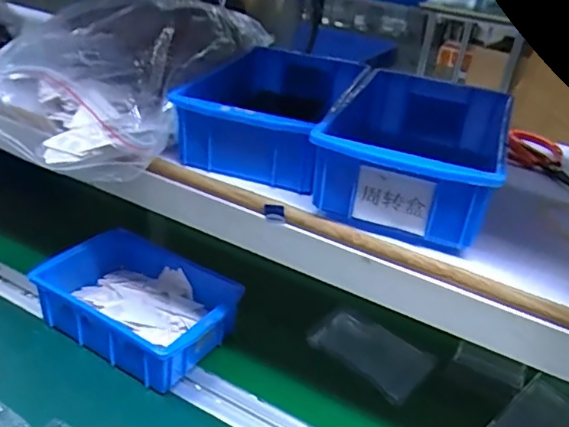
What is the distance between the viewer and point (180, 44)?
0.484 m

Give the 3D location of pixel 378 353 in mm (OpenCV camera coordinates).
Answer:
(105, 156, 605)

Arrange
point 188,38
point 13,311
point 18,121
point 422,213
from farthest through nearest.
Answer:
1. point 13,311
2. point 18,121
3. point 188,38
4. point 422,213

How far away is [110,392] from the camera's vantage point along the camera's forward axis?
0.545 m

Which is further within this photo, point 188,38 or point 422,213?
point 188,38

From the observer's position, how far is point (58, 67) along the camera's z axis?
47.9 centimetres

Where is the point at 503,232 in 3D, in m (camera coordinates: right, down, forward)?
(0.166, 0.014, 0.411)

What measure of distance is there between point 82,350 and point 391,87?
0.419 m

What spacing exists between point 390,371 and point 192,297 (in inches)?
9.44

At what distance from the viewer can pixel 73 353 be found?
0.581m

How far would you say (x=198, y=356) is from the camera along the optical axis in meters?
0.569

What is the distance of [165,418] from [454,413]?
11.61 inches

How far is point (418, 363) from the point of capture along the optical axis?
23.07 inches

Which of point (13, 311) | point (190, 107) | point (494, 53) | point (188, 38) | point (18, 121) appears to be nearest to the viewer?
point (190, 107)

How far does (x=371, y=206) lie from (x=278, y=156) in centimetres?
8.5

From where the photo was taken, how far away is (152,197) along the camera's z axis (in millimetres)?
473

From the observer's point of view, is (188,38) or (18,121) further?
(18,121)

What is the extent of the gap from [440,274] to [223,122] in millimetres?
196

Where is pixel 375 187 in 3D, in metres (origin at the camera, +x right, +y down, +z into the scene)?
(0.063, -0.018, 0.379)

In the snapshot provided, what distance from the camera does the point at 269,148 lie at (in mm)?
422

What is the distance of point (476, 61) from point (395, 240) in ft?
7.235

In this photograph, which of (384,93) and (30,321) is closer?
(384,93)

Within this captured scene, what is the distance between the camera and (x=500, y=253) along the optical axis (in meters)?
0.398
